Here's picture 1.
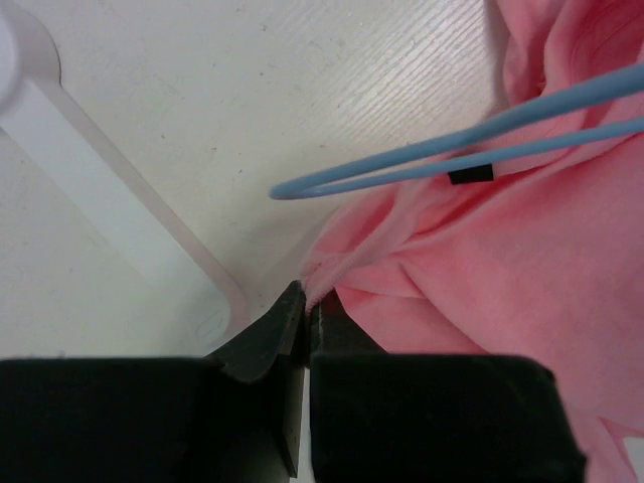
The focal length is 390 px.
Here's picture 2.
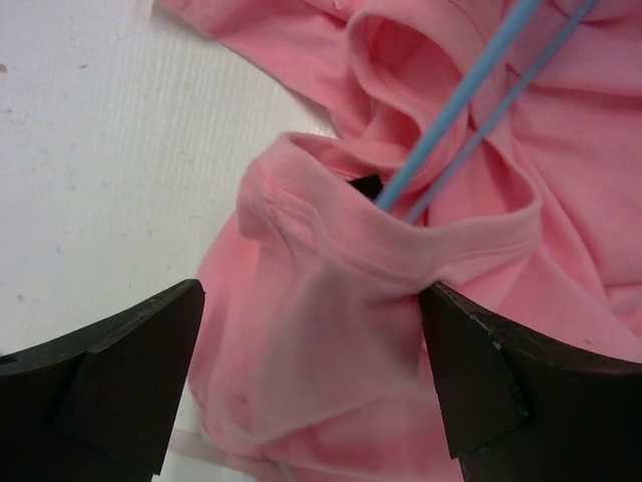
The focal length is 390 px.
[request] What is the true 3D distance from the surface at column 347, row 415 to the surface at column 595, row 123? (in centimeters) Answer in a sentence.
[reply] The 3D distance between the surface at column 347, row 415 and the surface at column 595, row 123 comes to 16.1 centimetres.
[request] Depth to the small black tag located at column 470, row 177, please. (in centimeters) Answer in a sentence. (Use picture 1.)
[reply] The distance between the lens and the small black tag located at column 470, row 177 is 17.0 centimetres.
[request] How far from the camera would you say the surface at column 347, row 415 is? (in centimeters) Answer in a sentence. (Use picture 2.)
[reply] The z-distance from the camera to the surface at column 347, row 415 is 17.6 centimetres.
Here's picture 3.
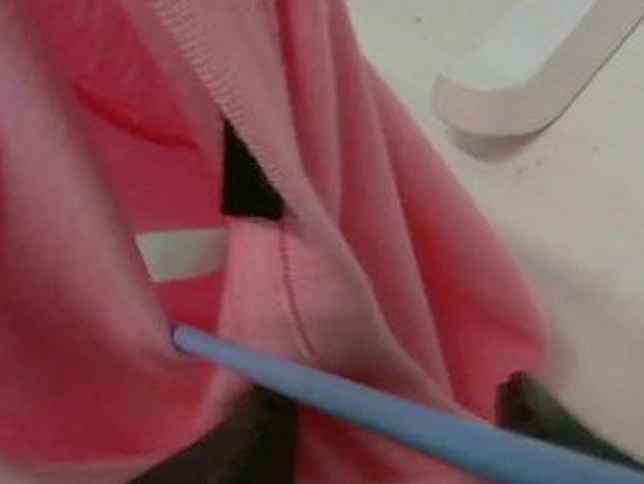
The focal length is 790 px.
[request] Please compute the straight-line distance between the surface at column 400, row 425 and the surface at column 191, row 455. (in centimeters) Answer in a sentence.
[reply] A string stretched from the surface at column 400, row 425 to the surface at column 191, row 455 would measure 3.1 centimetres.
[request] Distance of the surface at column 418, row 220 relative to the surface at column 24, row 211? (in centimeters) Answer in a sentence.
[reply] The vector from the surface at column 24, row 211 to the surface at column 418, row 220 has a length of 7.6 centimetres.
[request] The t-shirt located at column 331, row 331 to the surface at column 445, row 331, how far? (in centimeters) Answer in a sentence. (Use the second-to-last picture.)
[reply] The vector from the t-shirt located at column 331, row 331 to the surface at column 445, row 331 has a length of 3.6 centimetres.
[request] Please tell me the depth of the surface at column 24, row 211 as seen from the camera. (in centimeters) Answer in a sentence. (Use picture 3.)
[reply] The surface at column 24, row 211 appears at a camera distance of 12.6 centimetres.
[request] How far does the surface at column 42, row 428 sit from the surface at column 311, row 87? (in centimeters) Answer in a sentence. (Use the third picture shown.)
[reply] The actual distance between the surface at column 311, row 87 and the surface at column 42, row 428 is close to 7.5 centimetres.
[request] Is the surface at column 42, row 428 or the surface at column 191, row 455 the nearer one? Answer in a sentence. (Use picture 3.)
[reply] Measured from the camera, the closer of the surface at column 42, row 428 and the surface at column 191, row 455 is the surface at column 191, row 455.
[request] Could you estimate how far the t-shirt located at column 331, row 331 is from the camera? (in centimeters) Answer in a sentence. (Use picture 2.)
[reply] The range from the camera to the t-shirt located at column 331, row 331 is 12.7 centimetres.
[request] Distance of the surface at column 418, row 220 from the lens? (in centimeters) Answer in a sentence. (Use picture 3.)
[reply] Measured from the camera, the surface at column 418, row 220 is 16.5 centimetres away.
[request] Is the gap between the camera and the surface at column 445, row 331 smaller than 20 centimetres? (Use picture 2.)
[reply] yes
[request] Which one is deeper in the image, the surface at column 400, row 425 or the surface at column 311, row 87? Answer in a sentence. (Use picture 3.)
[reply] Comparing how far the surface at column 311, row 87 and the surface at column 400, row 425 are from the camera, the farther is the surface at column 311, row 87.
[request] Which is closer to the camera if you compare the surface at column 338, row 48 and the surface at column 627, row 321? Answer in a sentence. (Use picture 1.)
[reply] Checking the surface at column 338, row 48 against the surface at column 627, row 321, the one with less depth is the surface at column 627, row 321.
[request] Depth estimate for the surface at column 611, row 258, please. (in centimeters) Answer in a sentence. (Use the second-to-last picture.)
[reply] The depth at the surface at column 611, row 258 is 15.2 centimetres.
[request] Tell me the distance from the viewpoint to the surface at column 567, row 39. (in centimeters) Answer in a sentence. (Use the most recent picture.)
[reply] The camera sees the surface at column 567, row 39 at a depth of 22.8 centimetres.
